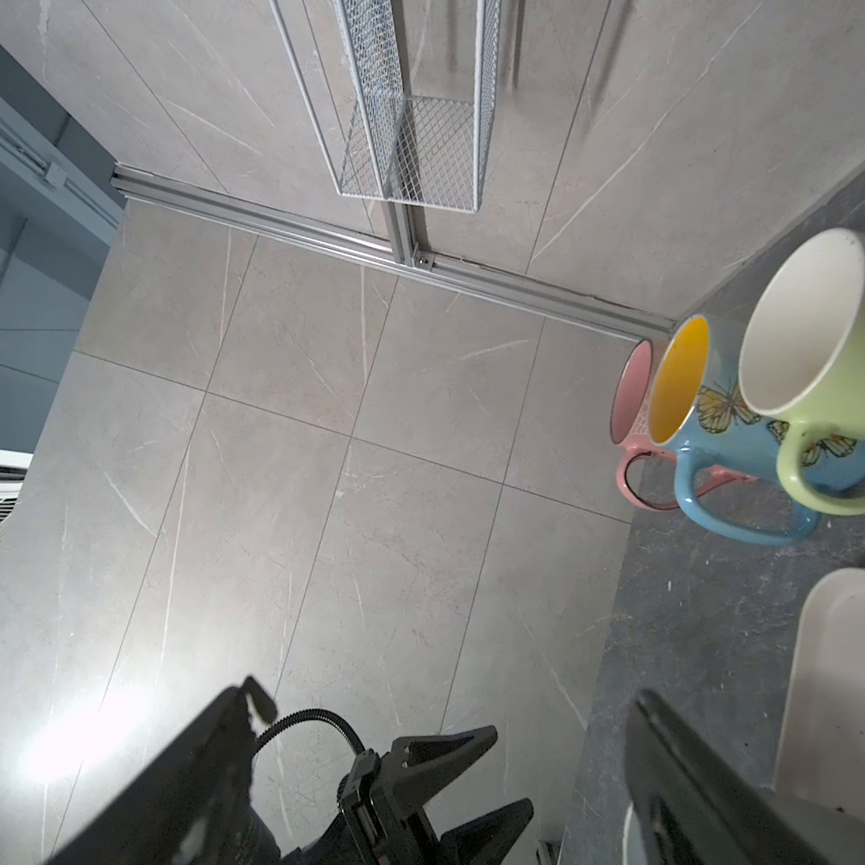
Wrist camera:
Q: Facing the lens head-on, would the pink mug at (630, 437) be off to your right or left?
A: left
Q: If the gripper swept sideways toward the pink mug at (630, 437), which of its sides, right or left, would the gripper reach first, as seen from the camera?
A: left
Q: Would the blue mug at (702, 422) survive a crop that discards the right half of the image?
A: no
